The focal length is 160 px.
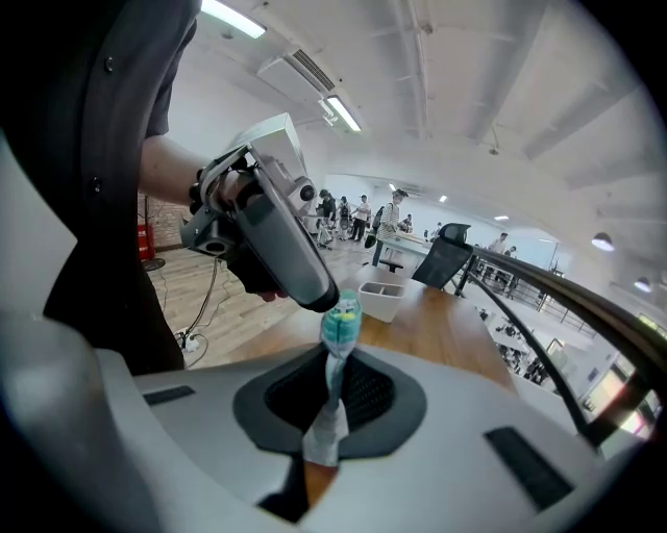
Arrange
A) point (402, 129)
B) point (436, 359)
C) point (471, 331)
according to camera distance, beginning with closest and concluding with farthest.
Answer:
1. point (436, 359)
2. point (471, 331)
3. point (402, 129)

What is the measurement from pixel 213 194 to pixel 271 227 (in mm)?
74

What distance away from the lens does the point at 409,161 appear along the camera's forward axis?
3.324m

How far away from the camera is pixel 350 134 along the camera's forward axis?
3705 millimetres

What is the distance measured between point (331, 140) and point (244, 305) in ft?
16.161

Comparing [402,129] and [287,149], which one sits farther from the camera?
[402,129]

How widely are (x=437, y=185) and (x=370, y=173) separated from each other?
1761mm

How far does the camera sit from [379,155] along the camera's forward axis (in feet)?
11.750

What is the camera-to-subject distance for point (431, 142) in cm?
288.4

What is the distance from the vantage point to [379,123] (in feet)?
9.612

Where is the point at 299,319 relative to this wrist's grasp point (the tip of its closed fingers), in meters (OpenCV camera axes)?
(-0.073, 0.083, 0.252)

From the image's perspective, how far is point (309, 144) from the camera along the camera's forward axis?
11.780 feet

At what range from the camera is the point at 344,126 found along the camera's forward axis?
10.284ft

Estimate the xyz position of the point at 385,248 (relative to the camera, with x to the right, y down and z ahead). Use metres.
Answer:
(0.716, -0.194, 2.094)

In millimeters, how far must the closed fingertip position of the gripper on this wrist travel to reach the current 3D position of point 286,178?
138

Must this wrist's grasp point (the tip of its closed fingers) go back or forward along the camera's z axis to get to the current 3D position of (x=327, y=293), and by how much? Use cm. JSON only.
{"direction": "back", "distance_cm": 1.9}

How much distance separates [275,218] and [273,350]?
0.270 metres

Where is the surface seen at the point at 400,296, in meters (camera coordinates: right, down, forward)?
(0.196, 0.099, 0.429)

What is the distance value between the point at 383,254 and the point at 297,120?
3.494 m

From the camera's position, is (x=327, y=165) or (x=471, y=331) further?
(x=327, y=165)

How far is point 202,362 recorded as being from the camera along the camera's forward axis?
2.501 feet

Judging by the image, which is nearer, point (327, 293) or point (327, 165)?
point (327, 293)

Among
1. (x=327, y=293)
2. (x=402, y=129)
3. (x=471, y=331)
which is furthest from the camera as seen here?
(x=402, y=129)

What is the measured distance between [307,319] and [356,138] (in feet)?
16.105

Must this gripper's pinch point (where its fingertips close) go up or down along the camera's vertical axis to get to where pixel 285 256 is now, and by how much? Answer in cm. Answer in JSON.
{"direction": "up", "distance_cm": 5.6}

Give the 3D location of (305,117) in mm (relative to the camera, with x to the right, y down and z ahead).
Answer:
(-597, -3195, 2689)

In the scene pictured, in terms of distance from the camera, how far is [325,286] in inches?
3.37
